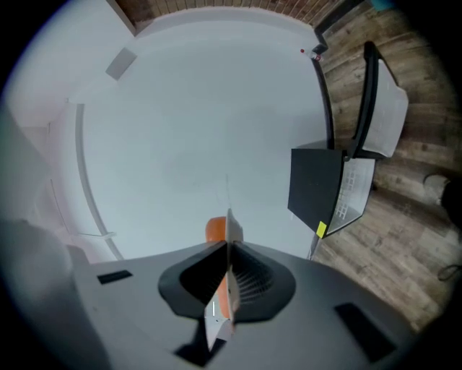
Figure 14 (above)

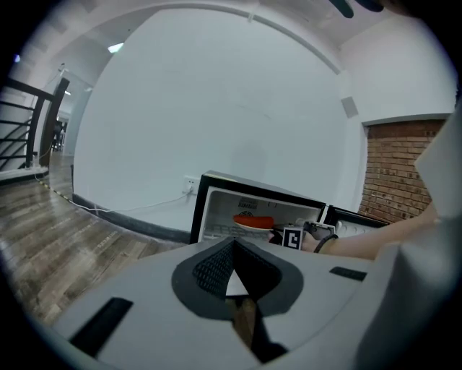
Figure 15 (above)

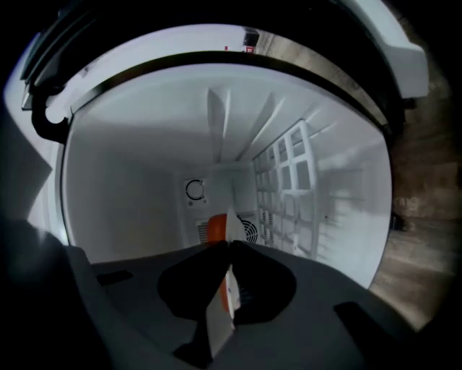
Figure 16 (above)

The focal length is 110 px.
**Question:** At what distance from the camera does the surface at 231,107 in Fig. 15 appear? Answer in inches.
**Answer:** 21.2 in

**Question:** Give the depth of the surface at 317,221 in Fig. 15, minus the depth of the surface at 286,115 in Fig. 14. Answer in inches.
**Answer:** -10.1 in

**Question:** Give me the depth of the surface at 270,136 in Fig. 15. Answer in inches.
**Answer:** 23.7 in

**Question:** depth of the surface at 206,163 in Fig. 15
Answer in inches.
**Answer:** 22.0 in

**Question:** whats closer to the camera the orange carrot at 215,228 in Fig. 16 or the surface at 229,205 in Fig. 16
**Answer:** The orange carrot at 215,228 in Fig. 16

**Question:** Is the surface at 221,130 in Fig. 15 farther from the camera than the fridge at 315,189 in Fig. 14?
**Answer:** Yes

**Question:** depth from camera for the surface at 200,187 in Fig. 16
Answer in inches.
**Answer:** 9.0 in

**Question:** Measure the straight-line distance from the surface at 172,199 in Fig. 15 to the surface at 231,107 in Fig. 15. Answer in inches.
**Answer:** 23.8 in

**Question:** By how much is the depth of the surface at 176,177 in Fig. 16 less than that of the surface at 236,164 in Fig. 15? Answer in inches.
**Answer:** 14.3 in

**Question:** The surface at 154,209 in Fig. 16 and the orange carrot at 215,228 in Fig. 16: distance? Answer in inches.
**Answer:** 4.9 in

